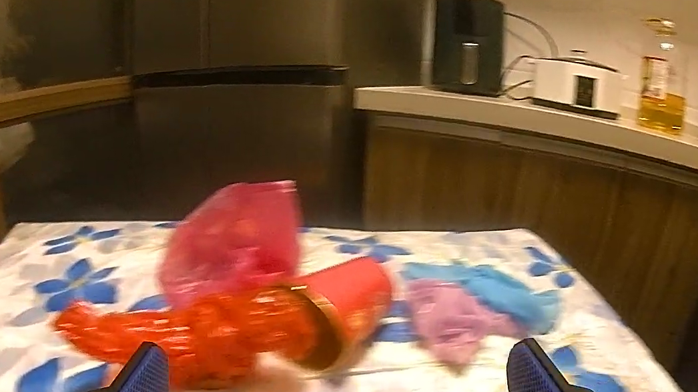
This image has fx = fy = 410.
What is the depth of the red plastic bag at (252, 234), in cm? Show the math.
True span ≈ 10.6 cm
Opposite edges: (163, 257), (301, 222)
Span in pixels = √((301 − 163)² + (257 − 222)²) = 142 px
Depth = focal length × true span ÷ span in pixels = 410 × 10.6 ÷ 142 = 30.6 cm
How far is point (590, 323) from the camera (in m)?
0.336
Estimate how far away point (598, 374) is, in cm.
26.2
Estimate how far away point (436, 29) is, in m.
1.075
